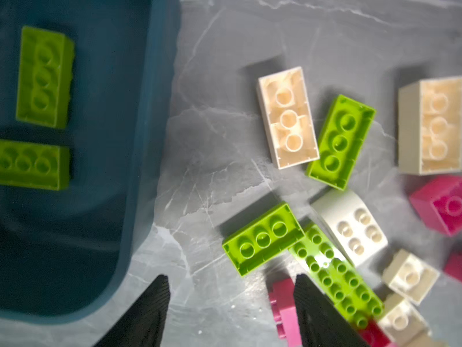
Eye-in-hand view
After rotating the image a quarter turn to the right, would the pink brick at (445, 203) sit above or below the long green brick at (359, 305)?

Below.

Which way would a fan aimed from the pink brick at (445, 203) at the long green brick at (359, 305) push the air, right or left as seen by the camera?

Left.

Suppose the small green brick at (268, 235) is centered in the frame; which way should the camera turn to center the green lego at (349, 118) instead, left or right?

Right.

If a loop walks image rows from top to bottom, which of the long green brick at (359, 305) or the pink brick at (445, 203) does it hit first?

The pink brick.

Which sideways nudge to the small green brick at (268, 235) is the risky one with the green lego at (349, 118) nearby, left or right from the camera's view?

Right.

